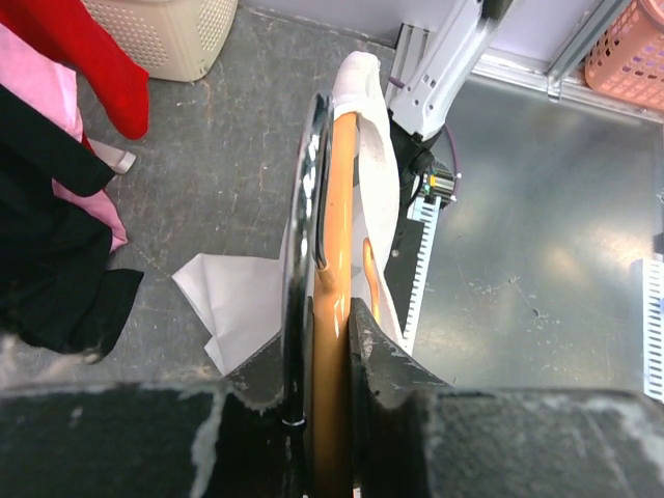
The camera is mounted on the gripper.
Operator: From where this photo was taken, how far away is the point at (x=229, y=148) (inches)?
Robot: 25.4
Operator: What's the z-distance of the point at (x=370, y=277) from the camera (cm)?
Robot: 22.0
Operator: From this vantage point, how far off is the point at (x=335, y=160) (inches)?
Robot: 6.0
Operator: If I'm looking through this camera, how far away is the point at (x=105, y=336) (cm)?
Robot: 53.1
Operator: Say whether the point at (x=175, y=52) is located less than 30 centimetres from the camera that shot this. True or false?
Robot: False.
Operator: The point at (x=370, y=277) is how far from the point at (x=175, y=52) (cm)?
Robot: 56.3
